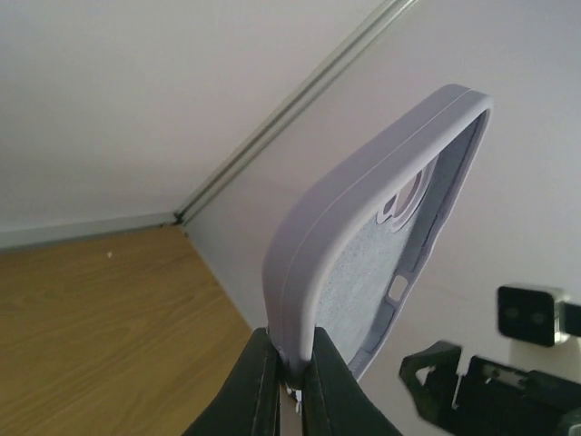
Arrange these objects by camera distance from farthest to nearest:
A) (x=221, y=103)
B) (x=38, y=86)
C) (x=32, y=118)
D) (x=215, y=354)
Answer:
(x=215, y=354), (x=221, y=103), (x=32, y=118), (x=38, y=86)

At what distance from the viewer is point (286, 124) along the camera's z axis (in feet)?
2.080

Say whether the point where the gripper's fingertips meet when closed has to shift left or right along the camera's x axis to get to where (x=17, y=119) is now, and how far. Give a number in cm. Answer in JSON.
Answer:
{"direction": "left", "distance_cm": 23.7}

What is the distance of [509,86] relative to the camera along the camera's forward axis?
51.5cm

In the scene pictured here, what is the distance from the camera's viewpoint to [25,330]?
0.357 m

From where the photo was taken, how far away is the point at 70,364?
367 mm

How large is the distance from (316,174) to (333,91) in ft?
0.471

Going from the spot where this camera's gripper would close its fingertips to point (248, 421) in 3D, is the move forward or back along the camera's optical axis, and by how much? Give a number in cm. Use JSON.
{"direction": "back", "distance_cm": 4.2}

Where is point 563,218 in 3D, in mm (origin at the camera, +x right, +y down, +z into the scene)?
(396, -5, 509)

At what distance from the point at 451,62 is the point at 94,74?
489mm

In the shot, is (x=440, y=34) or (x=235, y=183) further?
(x=235, y=183)

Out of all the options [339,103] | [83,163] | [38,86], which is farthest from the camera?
[339,103]

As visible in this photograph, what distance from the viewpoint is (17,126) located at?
31.3 centimetres

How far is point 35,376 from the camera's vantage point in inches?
13.29

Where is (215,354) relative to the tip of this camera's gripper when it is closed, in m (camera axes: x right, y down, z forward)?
(-0.110, 0.164, 0.434)

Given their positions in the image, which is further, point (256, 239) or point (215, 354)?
point (256, 239)

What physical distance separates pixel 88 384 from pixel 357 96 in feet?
1.788

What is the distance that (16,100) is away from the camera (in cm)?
29.1

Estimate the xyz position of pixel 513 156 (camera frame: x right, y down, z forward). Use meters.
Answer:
(0.332, -0.096, 0.523)

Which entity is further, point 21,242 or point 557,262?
point 557,262

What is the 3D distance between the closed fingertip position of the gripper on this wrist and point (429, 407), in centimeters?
22.8

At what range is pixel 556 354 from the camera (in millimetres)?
256

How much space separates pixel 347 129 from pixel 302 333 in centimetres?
57.6

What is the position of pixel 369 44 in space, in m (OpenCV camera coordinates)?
(0.129, -0.285, 0.571)

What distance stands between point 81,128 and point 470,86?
527 mm

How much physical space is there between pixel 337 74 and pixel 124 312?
48.5 cm

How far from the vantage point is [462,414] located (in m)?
0.277
